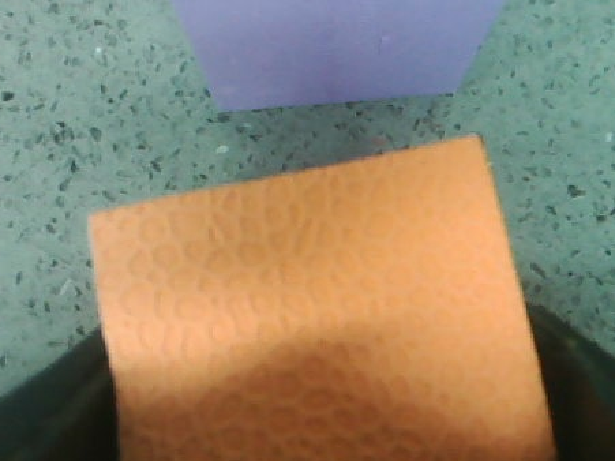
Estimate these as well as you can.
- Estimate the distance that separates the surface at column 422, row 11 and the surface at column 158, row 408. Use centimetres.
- about 8.0 cm
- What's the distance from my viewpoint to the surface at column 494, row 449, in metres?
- about 0.086 m
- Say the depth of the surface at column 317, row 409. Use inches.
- about 3.4 in
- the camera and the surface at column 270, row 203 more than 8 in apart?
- no
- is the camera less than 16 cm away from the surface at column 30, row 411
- yes
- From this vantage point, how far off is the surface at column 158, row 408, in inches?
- about 3.5 in
